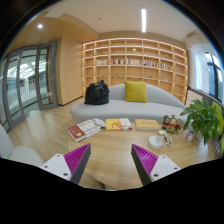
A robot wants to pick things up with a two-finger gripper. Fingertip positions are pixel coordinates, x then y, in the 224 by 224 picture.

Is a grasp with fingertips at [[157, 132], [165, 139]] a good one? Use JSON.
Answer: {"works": true}

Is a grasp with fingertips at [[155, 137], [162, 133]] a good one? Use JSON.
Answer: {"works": true}

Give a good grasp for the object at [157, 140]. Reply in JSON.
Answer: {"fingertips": [[156, 134], [164, 139]]}

